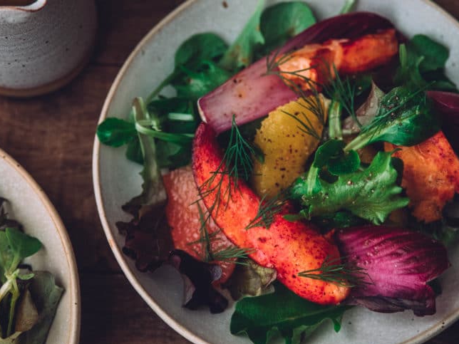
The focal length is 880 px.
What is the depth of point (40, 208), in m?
0.533
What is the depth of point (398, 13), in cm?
56.1
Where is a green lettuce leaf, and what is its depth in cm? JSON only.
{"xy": [281, 318], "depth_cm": 51.6}
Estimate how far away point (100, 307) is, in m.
0.568
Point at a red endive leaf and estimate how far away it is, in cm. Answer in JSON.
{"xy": [393, 267], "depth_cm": 49.6}
